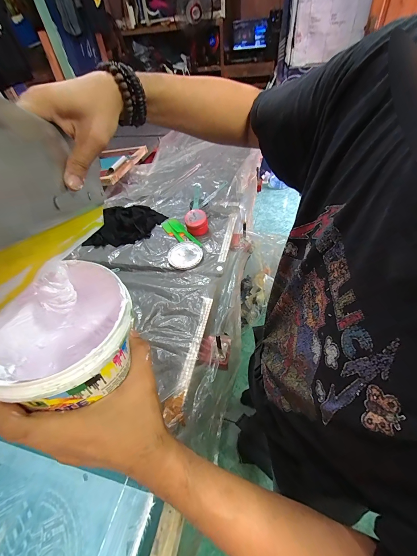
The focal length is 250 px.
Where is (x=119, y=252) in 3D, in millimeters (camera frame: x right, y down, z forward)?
(-362, -105, 1003)

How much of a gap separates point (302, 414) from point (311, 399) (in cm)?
5.9

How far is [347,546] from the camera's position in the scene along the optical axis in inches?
8.29

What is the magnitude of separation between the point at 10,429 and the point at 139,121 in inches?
13.67

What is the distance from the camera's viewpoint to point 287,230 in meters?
2.429

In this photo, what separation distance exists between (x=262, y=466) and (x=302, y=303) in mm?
1222

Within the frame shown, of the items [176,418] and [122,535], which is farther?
[176,418]

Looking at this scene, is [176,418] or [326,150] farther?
[176,418]

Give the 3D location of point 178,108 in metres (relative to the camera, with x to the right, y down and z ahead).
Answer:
(-0.042, -0.239, 0.349)

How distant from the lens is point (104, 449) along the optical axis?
20.8 centimetres

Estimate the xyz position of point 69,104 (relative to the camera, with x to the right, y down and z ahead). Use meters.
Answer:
(-0.140, -0.175, 0.249)

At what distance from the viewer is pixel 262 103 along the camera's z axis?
14.38 inches

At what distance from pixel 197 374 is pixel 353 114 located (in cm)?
58.5

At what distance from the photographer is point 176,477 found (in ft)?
0.727

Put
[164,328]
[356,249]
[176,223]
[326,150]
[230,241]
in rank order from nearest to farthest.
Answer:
[356,249] → [326,150] → [164,328] → [230,241] → [176,223]

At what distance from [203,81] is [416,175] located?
1.053ft

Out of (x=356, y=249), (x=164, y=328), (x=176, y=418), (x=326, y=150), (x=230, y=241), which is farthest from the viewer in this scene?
(x=230, y=241)

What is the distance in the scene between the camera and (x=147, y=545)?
38.7cm

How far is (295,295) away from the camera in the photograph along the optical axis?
304mm

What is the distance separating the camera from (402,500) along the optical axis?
16.1 centimetres

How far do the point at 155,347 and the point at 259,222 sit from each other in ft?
7.160

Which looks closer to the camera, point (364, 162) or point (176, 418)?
point (364, 162)

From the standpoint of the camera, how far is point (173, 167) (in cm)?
156.1
